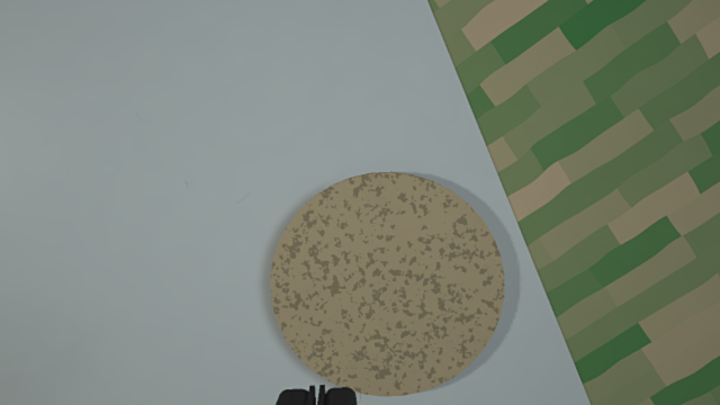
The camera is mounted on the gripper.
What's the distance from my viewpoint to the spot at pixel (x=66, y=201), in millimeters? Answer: 211
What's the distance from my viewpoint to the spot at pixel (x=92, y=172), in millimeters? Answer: 209
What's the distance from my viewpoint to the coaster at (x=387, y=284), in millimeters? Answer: 208
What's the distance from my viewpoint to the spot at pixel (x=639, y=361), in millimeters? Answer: 214
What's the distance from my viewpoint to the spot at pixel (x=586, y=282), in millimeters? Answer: 209
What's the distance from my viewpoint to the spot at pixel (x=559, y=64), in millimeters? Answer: 194
